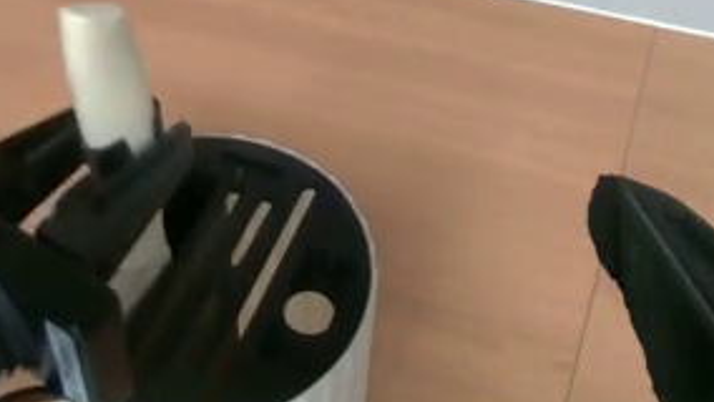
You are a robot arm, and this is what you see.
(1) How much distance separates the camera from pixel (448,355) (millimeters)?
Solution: 528 mm
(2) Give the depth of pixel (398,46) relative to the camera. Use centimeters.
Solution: 72 cm
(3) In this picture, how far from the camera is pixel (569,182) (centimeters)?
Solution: 62 cm
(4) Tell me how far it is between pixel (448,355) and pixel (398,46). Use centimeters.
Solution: 30 cm
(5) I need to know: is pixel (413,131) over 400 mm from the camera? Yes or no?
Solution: yes
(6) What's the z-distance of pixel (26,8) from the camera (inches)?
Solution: 29 in
